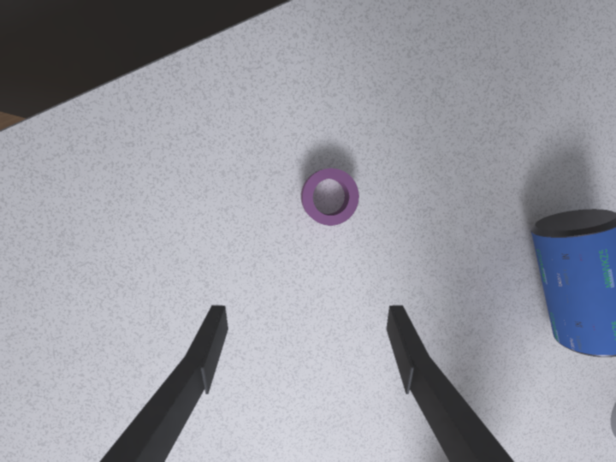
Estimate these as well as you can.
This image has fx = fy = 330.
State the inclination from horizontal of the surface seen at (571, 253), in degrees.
53°.

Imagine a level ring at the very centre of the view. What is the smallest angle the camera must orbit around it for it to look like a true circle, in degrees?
10°.

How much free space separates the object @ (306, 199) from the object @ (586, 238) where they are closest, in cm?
16.8 centimetres.

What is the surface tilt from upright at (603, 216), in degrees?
0°.

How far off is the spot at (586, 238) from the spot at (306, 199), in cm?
23.2 centimetres.

